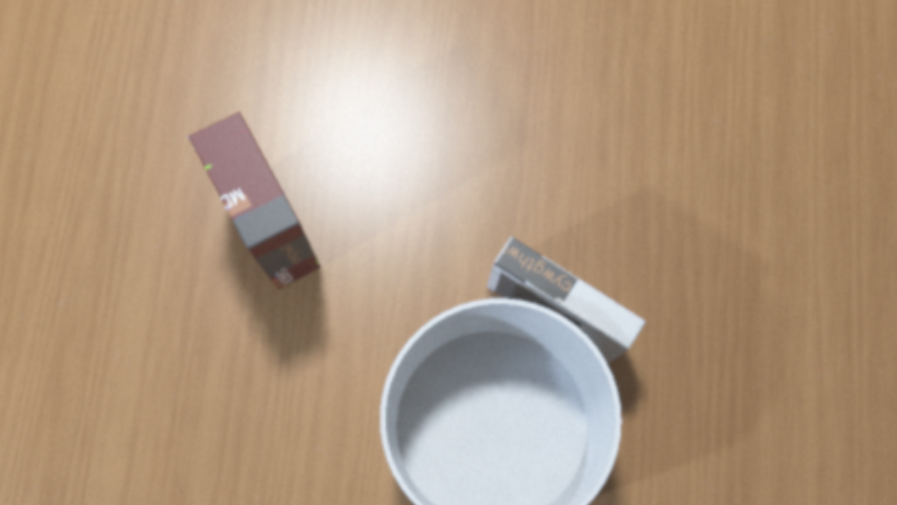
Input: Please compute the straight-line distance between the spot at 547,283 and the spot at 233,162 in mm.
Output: 170
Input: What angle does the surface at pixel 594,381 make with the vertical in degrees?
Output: 3
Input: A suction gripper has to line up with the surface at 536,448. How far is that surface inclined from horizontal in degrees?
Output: 0
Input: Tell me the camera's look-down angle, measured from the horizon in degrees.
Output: 74
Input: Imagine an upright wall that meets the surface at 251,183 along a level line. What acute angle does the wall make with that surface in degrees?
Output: 90
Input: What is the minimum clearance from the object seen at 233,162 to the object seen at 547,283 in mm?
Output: 98
